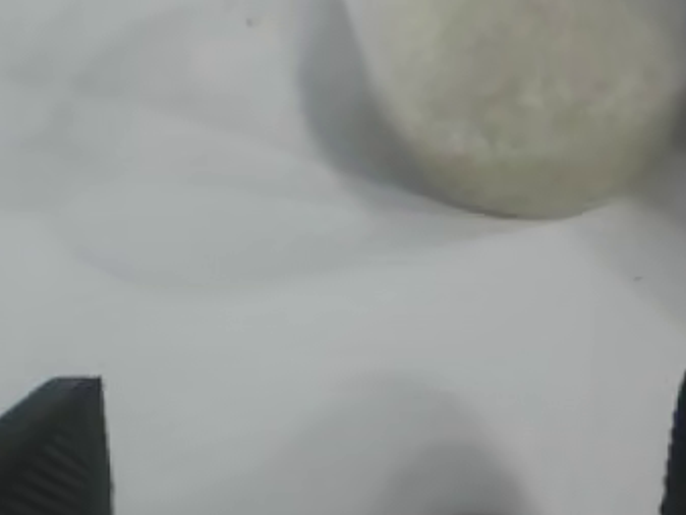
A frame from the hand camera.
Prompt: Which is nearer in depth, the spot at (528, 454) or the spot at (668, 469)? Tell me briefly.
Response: Looks like the spot at (668, 469).

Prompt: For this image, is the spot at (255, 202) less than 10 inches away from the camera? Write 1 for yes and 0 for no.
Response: 1

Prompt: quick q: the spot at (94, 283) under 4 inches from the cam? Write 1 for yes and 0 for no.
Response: 0

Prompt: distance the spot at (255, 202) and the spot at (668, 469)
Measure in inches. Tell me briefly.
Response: Looks like 3.9 inches.

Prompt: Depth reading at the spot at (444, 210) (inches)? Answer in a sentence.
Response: It's roughly 7.3 inches from the lens.

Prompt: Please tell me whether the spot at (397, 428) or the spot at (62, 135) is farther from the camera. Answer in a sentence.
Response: The farther one is the spot at (62, 135).

